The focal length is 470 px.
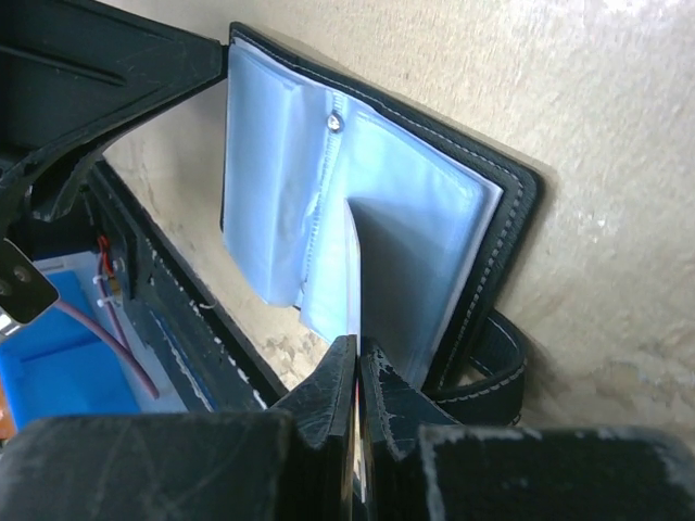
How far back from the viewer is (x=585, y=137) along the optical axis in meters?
0.102

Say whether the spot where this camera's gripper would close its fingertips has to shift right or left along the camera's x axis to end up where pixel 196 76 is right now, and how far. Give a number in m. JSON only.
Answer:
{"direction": "left", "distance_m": 0.061}

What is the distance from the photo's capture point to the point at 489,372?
0.438ft

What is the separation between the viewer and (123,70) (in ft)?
0.574

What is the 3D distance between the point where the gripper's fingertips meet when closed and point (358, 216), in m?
0.044

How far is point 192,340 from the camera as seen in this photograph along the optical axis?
0.347 m

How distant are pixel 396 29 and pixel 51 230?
40.9cm

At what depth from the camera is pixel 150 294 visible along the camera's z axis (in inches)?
15.91

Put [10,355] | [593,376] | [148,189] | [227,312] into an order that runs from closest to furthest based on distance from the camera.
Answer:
[593,376] < [227,312] < [148,189] < [10,355]

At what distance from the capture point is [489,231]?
12.2 cm

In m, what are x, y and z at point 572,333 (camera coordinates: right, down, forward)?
(0.056, 0.018, 0.115)

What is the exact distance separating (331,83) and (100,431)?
0.144 m

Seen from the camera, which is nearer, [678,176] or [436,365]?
[678,176]

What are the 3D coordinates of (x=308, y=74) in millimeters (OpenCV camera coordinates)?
(-13, -64, 164)

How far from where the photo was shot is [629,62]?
0.303 feet

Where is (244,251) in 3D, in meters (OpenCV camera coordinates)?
(-0.046, -0.004, 0.213)

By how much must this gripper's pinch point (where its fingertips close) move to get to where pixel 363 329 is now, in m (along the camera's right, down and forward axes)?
(0.002, -0.004, 0.016)

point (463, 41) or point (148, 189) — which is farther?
point (148, 189)

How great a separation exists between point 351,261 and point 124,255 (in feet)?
1.042

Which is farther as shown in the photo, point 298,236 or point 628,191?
point 298,236

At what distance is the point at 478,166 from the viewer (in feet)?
0.401

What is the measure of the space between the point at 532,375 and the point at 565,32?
8.5 centimetres

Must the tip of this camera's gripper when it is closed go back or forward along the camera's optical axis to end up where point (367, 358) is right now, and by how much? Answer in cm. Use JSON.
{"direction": "back", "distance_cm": 2.9}

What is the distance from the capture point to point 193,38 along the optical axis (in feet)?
0.577

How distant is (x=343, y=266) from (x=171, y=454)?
13.9cm

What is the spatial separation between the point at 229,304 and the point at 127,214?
184mm

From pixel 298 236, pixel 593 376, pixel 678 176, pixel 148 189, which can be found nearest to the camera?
pixel 678 176
